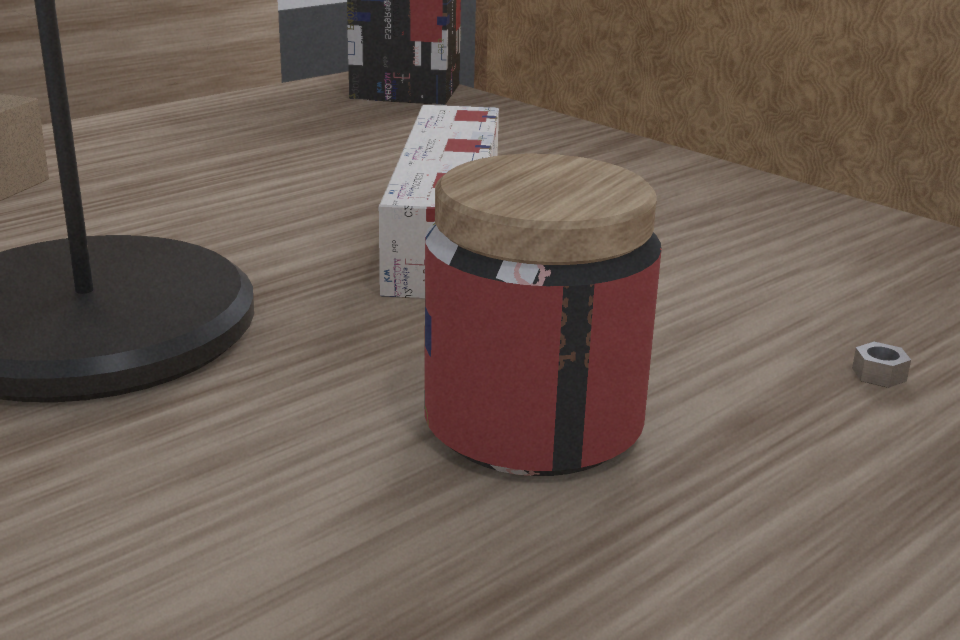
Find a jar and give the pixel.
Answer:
(539, 311)

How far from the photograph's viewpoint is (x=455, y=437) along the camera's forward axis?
1.320ft

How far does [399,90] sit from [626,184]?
0.49 metres

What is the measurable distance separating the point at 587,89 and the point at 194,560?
709mm

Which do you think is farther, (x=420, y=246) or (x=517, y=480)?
(x=420, y=246)

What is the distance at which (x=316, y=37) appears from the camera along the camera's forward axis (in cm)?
515.7

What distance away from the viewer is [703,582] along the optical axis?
0.35 m

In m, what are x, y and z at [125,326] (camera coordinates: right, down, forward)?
(-0.142, 0.003, 0.461)

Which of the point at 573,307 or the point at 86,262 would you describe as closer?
the point at 573,307

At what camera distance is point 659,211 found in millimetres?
654

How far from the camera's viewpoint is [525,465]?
0.39 m

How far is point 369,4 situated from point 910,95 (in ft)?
1.25

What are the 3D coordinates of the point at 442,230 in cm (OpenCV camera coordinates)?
(-1.3, -3.0, 38.5)

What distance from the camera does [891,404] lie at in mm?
455

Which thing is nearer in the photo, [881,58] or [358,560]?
[358,560]

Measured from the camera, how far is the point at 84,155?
722 mm

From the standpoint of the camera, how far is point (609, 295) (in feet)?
1.22

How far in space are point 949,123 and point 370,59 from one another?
406 mm
